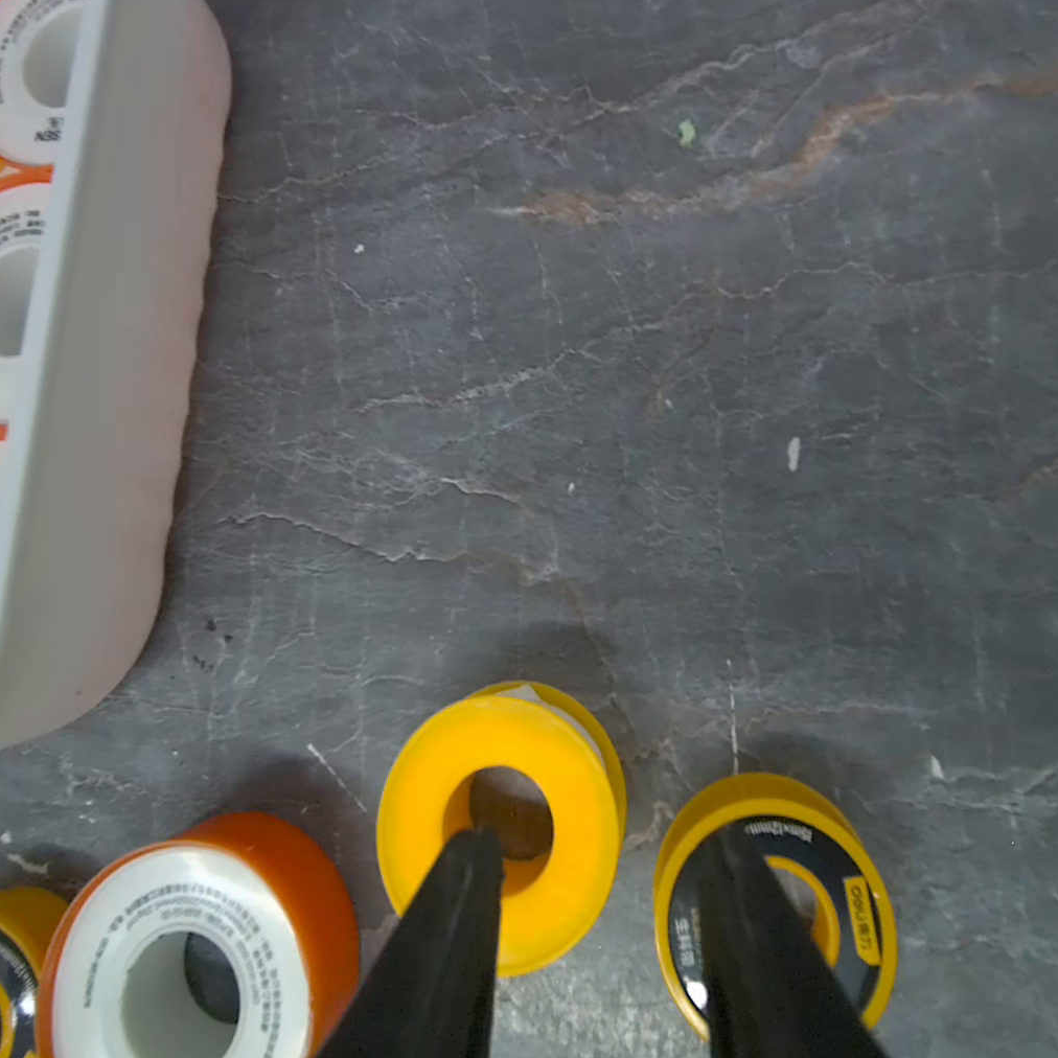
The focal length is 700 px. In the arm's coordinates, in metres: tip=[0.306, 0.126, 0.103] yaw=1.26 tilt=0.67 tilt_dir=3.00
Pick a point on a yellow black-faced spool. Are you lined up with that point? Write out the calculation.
Yellow black-faced spool: pixel (796, 828)
Spot straight below the gripper: (645, 739)
Offset right in the picture ~ 0.036 m
Offset up in the picture ~ -0.015 m
Picture right, in the arm's axes = (cos(yaw), sin(yaw)) = (cos(1.26), sin(1.26)) = (0.306, 0.952)
Picture up, in the arm's axes = (-sin(yaw), cos(yaw)) = (-0.952, 0.306)
Move = offset right * picture right + offset up * picture up = 0.036 * (0.306, 0.952) + (-0.015) * (-0.952, 0.306) = (0.025, 0.030) m
New position = tip + move = (0.306, 0.126) + (0.025, 0.030) = (0.331, 0.156) m
Length of the move = sqrt(0.025**2 + 0.030**2) = 0.039 m
Lined up (within 0.02 m)? 0.039 >= 0.02, so no
